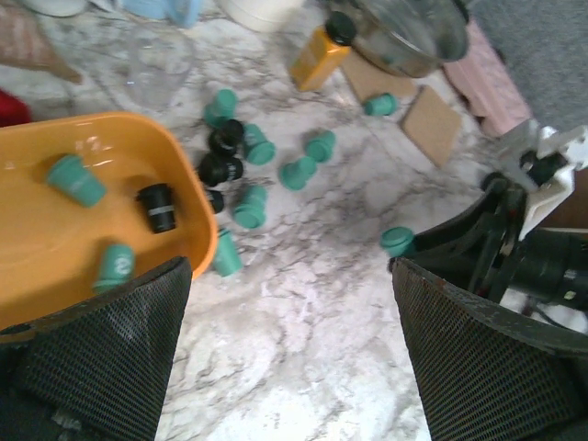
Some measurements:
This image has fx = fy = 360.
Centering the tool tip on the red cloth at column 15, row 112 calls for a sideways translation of 24.0 centimetres left.
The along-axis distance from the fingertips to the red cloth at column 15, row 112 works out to 19.4 centimetres.
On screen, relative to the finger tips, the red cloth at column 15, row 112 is higher.
